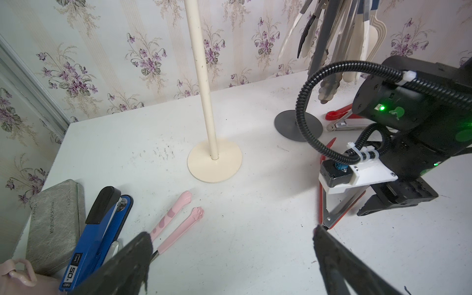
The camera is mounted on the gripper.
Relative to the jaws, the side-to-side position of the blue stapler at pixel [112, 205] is 8.8 inches to the left.
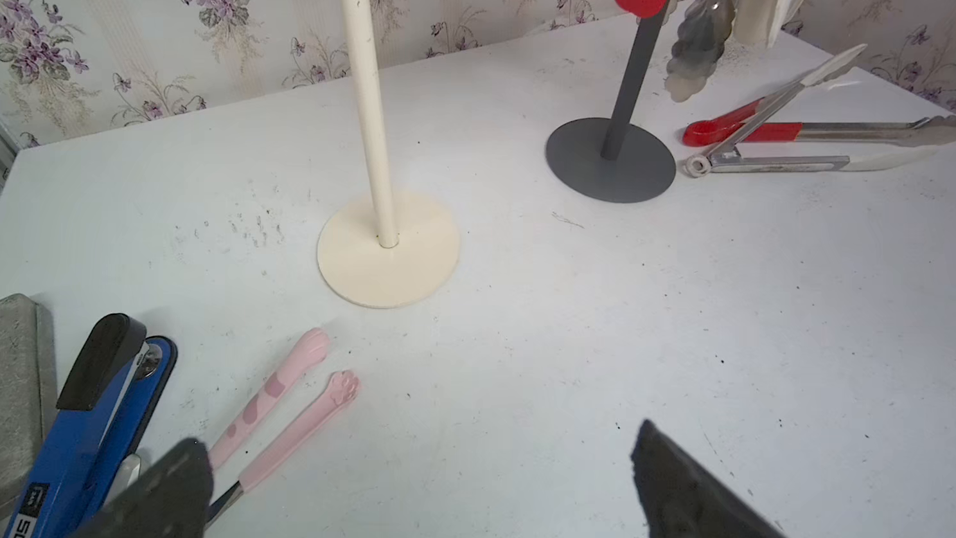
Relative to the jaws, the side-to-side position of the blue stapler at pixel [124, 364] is 8.4 inches to the left.
